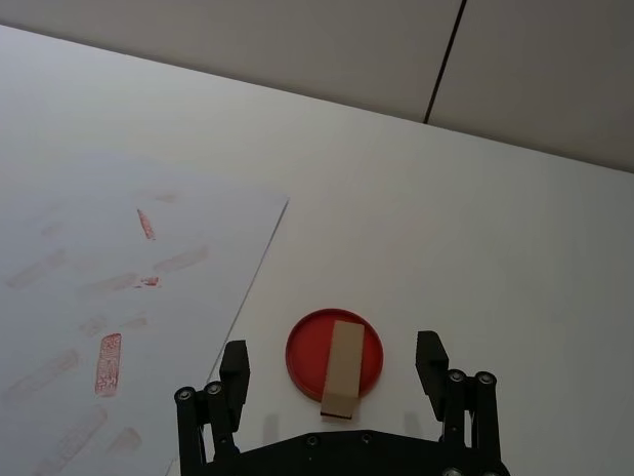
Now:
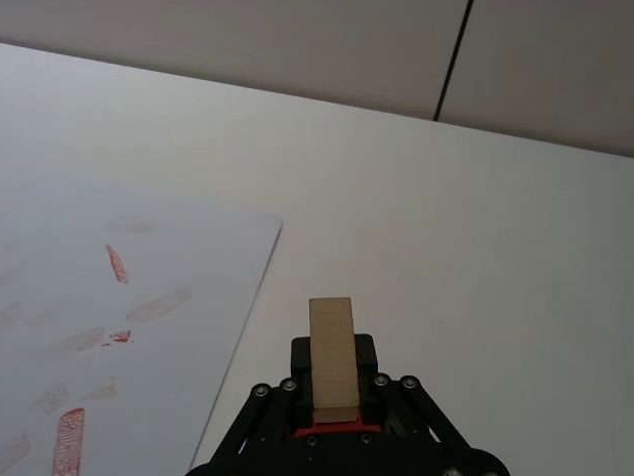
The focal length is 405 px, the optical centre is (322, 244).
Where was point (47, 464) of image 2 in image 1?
[92, 373]
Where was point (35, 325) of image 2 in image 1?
[78, 268]
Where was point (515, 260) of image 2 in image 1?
[481, 241]
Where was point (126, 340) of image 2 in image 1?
[155, 284]
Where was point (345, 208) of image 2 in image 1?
[341, 191]
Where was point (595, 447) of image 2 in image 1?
[531, 386]
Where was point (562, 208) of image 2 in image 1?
[525, 202]
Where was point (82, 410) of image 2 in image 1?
[119, 335]
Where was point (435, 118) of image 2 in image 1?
[425, 121]
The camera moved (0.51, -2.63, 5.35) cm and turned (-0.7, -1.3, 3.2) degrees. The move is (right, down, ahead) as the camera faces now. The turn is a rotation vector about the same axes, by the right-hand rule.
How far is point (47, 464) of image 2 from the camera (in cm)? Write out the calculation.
Match in image 1: (92, 373)
Lens distortion: small
Corrected for the turn = (92, 373) rotated by (0.7, 1.3, -3.2) degrees = (112, 378)
Disparity in y = 378 − 464 = -86 px
Pixels from centre = 378 − 244 = 134 px
Depth = (focal length × move down − pixels from centre × move ahead) / disparity = (405 × (-2.63) − 134 × 5.35) / (-86) = (-1065.15 − 716.9) / (-86) = -1782.05 / (-86) = 20.7 cm
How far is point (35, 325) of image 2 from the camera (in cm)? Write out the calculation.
Match in image 1: (78, 268)
Lens distortion: small
Corrected for the turn = (78, 268) rotated by (0.7, 1.3, -3.2) degrees = (92, 276)
Disparity in x = 92 − 35 = 57 px
Pixels from centre = 92 − 322 = -230 px
Depth = (focal length × move right − pixels from centre × move ahead) / disparity = (405 × 0.51 − (-230) × 5.35) / 57 = (206.55 − (-1230.5)) / 57 = 1437.05 / 57 = 25.2 cm
